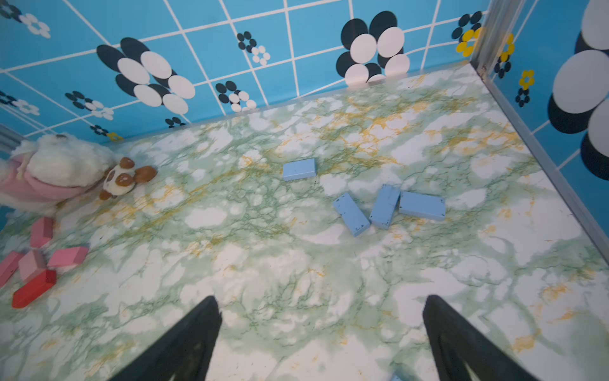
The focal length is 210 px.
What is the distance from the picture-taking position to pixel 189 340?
0.08m

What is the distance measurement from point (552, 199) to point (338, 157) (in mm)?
309

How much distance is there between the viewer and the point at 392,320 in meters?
0.26

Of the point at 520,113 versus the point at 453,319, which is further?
the point at 520,113

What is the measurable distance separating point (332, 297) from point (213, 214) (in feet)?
0.82

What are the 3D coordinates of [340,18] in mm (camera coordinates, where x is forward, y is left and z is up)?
(419, -48, 308)

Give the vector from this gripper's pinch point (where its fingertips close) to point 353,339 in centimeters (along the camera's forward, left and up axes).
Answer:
(16.3, -4.4, -12.3)

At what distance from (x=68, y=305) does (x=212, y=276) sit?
0.26 meters

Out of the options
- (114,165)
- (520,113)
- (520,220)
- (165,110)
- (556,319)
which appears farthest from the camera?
(165,110)

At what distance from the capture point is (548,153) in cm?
37.3

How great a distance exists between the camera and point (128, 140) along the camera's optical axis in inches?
22.05

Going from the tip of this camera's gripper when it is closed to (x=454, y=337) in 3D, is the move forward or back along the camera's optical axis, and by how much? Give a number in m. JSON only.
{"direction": "back", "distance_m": 0.026}

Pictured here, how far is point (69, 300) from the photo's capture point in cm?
35.9

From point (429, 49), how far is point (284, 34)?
31.7 centimetres

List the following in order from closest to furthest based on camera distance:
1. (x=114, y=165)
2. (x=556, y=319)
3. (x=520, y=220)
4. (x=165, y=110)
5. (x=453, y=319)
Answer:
(x=453, y=319)
(x=556, y=319)
(x=520, y=220)
(x=114, y=165)
(x=165, y=110)

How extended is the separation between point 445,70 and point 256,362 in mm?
589

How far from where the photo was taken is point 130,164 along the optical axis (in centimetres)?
46.1

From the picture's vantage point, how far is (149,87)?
499 millimetres

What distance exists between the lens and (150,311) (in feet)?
1.06

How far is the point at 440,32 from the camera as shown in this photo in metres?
0.45

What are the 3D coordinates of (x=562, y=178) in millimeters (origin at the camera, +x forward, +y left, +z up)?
(352, -408, 11)

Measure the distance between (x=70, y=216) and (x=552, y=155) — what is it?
3.119ft

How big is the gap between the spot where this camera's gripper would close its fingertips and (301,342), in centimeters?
21.7

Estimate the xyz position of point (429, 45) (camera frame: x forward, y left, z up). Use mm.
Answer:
(468, -248, 288)

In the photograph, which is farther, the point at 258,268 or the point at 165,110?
the point at 165,110

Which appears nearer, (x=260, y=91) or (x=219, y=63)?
(x=219, y=63)

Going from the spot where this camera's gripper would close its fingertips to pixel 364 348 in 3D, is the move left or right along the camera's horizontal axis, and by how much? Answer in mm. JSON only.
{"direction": "right", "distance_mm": 56}
